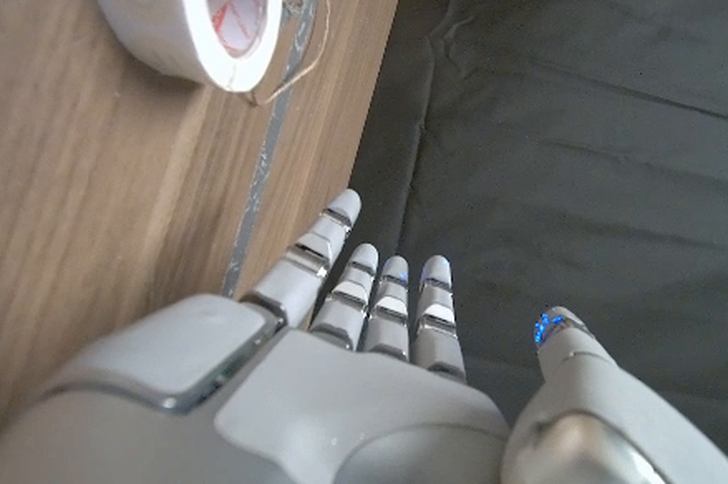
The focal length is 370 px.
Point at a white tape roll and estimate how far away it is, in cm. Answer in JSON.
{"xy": [191, 7], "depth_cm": 11.0}
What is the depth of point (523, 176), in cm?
51.4
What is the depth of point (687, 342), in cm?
51.6
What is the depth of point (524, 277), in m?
0.512
